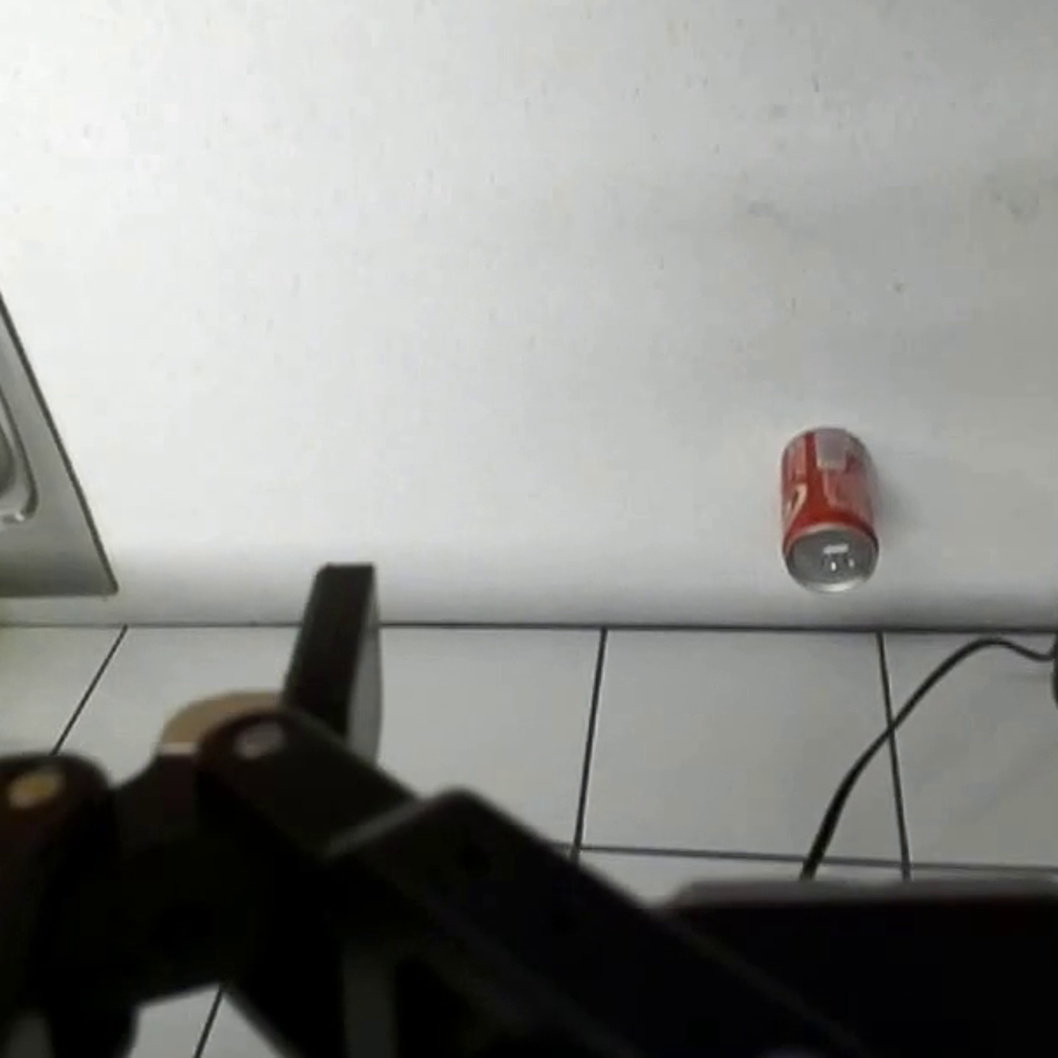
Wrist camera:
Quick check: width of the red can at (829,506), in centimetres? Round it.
6 cm

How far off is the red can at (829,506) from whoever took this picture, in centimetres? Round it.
77 cm

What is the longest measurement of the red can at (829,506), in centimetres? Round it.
11 cm

